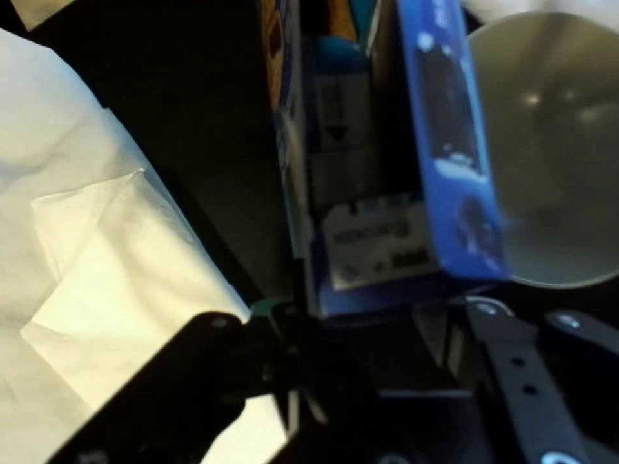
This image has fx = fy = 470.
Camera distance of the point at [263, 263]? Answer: Approx. 31.8 centimetres.
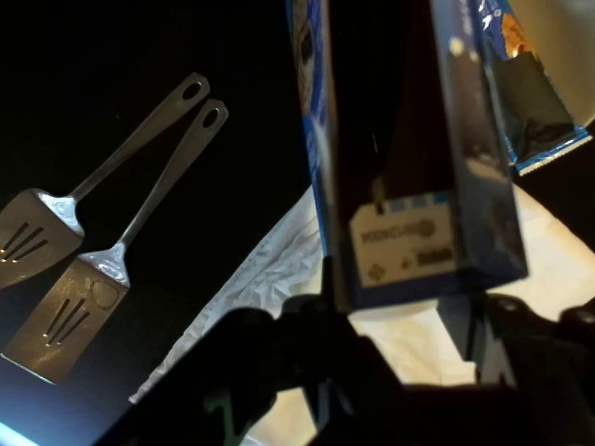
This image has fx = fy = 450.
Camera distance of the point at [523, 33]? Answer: Approx. 31.6 centimetres.
